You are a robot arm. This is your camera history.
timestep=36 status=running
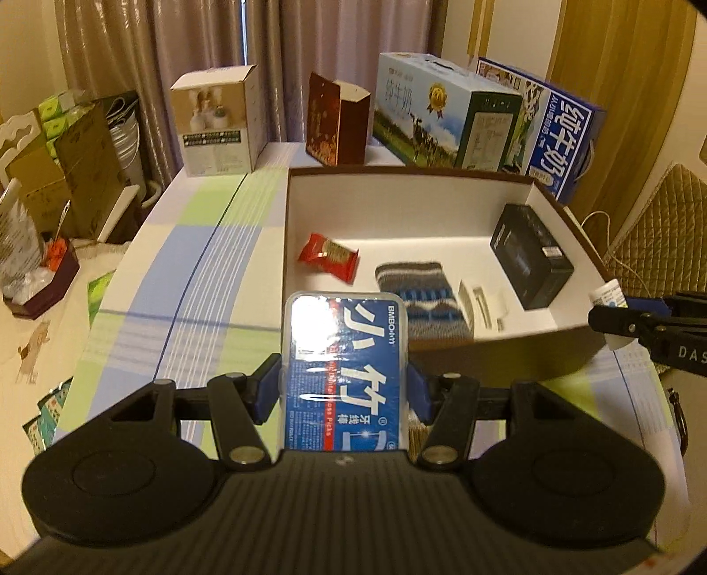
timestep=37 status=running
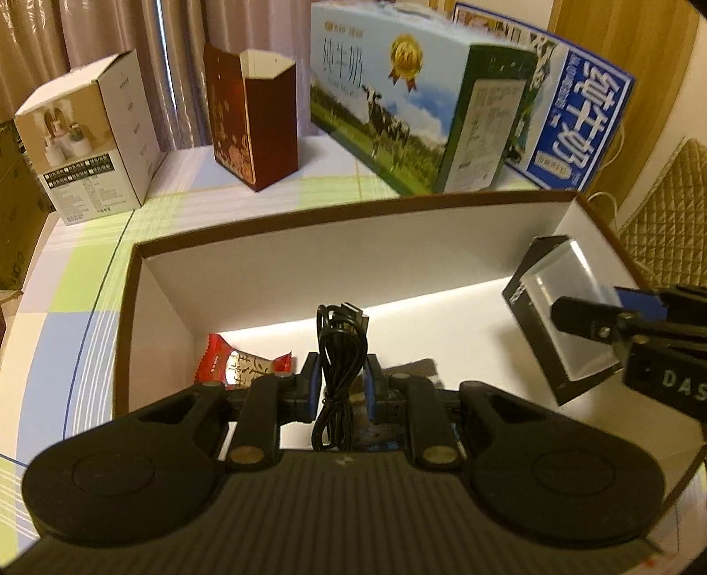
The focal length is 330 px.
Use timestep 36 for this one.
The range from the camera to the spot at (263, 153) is 62.2 cm.
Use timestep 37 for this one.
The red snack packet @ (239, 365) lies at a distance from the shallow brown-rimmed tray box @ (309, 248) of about 9.4 cm.
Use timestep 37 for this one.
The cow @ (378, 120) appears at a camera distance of 34.5 cm.
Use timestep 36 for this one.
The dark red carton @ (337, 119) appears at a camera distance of 49.2 cm.
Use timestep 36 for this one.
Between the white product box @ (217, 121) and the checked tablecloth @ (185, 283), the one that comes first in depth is the checked tablecloth.
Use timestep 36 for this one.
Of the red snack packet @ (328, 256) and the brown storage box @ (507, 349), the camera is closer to the brown storage box.
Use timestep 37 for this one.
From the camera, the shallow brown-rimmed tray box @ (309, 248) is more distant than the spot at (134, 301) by 5.1 cm.
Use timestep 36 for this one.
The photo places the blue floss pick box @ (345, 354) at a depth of 13.1 cm.
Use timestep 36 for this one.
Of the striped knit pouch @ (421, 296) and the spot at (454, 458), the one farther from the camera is the striped knit pouch @ (421, 296).
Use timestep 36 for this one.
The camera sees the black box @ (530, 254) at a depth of 36.3 cm.
